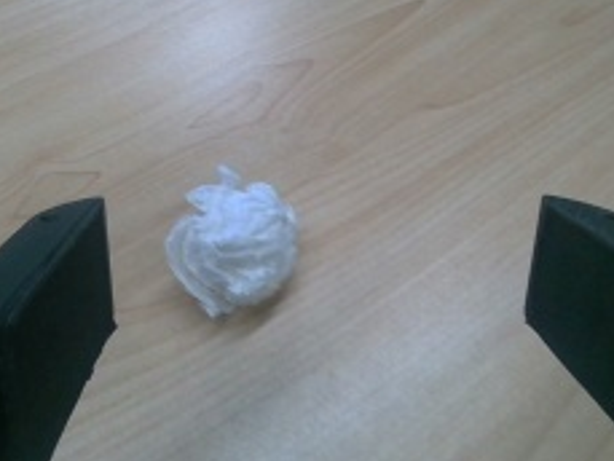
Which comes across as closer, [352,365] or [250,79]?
[352,365]

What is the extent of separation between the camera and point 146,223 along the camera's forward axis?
0.188 meters

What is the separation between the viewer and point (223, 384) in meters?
0.158

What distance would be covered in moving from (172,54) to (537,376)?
0.596ft

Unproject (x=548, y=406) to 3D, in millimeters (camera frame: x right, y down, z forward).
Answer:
(64, 46, 162)

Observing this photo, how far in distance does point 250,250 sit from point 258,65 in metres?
0.113

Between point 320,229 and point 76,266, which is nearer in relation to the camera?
point 76,266

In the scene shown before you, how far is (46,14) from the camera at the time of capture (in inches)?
9.94

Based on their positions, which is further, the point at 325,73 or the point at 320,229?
the point at 325,73

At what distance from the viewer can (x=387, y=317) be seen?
0.174m

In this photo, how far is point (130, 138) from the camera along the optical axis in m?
0.210

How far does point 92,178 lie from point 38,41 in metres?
0.088

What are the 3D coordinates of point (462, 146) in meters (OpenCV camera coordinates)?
(0.057, -0.031, 0.219)

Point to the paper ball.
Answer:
(231,247)

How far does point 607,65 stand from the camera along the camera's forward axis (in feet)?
0.831

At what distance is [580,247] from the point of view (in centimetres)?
9.0

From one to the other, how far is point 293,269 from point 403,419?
5.3cm

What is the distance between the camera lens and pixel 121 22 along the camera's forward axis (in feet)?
0.827
